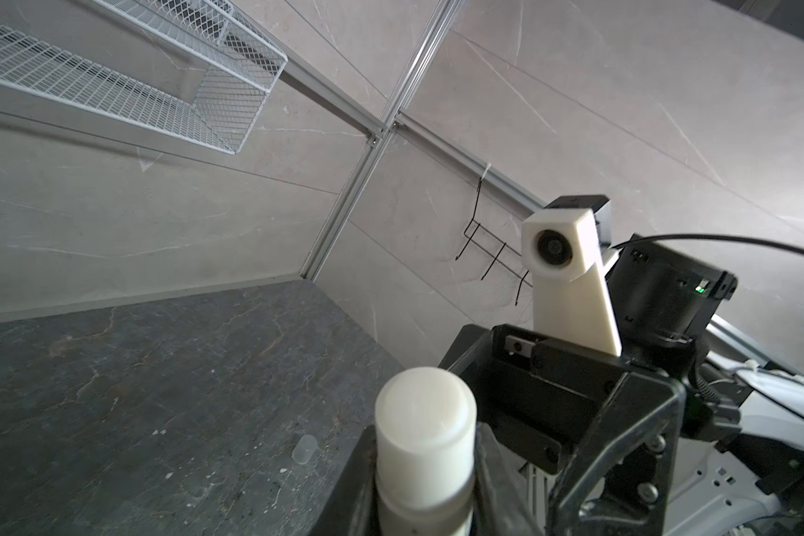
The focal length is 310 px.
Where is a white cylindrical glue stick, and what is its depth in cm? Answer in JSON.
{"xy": [426, 402], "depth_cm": 7.1}
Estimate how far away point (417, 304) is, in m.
0.822
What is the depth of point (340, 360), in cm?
65.7
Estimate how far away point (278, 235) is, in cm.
72.6
